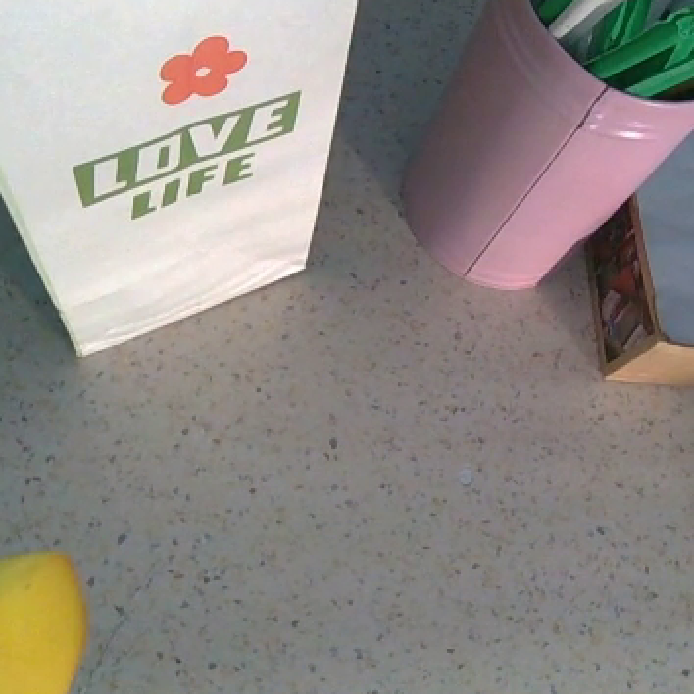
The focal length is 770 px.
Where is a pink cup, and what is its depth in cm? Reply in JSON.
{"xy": [536, 151], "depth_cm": 30.8}
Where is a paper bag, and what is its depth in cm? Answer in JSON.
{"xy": [136, 14], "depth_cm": 18.0}
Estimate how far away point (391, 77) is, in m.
0.445
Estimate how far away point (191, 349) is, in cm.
34.4
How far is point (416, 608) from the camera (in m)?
0.329
